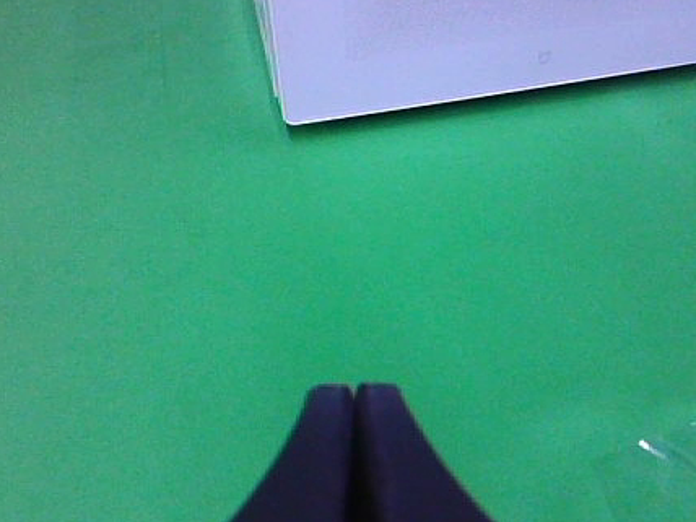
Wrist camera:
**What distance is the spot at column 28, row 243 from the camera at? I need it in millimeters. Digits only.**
488

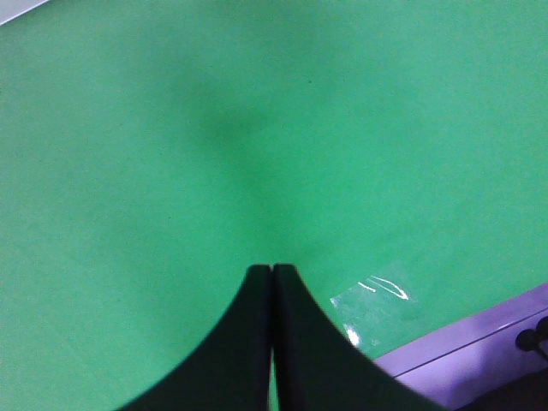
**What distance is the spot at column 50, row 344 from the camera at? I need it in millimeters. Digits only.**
316

